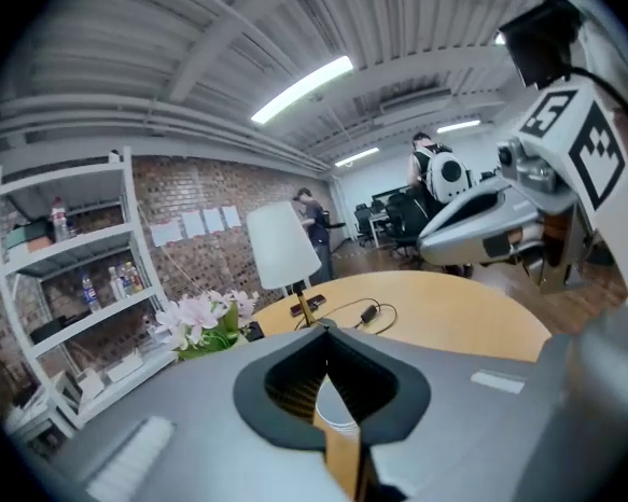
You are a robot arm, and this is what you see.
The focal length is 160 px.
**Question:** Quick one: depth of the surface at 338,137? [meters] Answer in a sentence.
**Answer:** From the lens, the surface at 338,137 is about 3.148m away.

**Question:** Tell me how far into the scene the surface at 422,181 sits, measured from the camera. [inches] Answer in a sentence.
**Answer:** The depth of the surface at 422,181 is 47.3in.

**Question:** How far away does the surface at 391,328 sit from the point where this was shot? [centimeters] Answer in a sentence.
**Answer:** Relative to the camera, the surface at 391,328 sits at a depth of 37.3cm.

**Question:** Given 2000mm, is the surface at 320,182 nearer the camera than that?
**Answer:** no

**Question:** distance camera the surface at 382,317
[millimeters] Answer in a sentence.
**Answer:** From the lens, the surface at 382,317 is about 429mm away.

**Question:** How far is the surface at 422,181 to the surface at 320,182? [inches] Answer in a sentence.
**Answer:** From the surface at 422,181 to the surface at 320,182 it is 171.3in.

